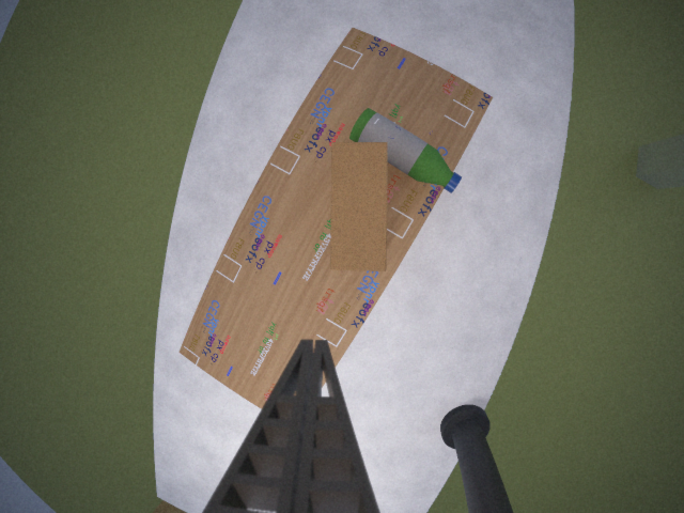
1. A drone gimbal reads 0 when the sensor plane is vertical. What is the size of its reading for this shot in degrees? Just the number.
81
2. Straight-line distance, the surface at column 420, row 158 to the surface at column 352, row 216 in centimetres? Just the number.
17.4
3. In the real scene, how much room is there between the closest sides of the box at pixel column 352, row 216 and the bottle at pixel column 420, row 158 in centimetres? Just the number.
0.8
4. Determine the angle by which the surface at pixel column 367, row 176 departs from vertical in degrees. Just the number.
90
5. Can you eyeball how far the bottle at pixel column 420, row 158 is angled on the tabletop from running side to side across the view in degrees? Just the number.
33
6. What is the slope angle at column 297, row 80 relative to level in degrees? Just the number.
0
